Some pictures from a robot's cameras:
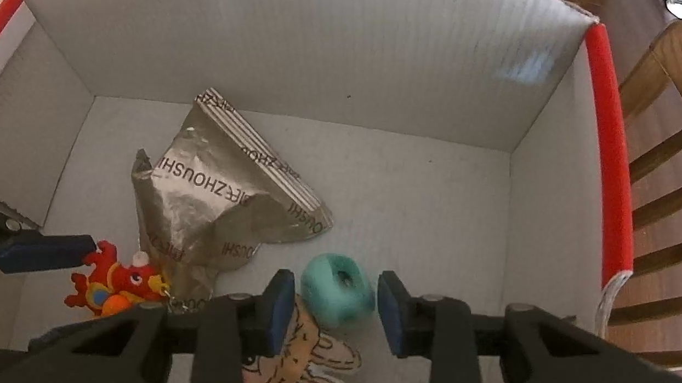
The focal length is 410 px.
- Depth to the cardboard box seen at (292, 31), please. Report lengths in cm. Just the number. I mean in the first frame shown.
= 16.9
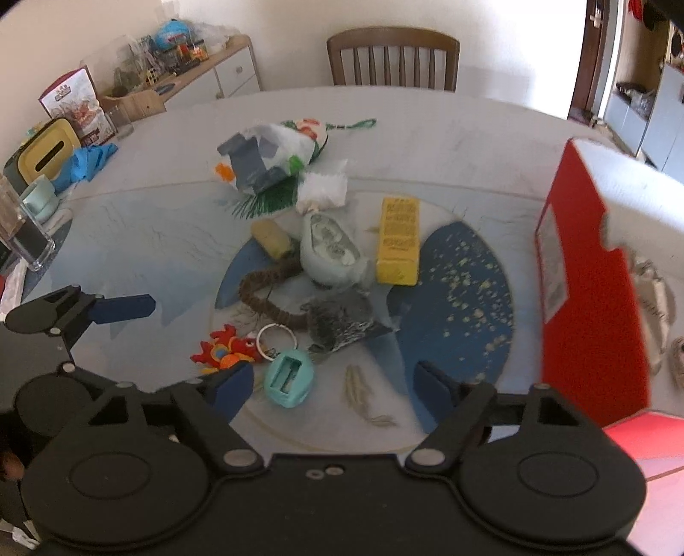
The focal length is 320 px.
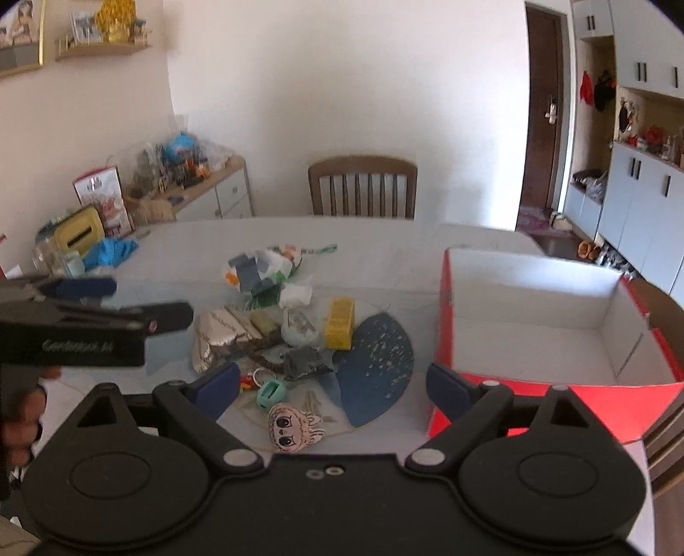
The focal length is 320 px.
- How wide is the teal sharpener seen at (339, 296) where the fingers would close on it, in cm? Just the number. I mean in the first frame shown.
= 3.0
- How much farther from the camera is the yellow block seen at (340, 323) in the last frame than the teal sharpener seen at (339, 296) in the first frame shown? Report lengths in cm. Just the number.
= 23.2
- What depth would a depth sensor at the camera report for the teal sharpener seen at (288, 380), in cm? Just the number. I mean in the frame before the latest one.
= 19.6
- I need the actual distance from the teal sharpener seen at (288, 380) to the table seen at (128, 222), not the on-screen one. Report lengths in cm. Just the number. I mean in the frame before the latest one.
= 32.6
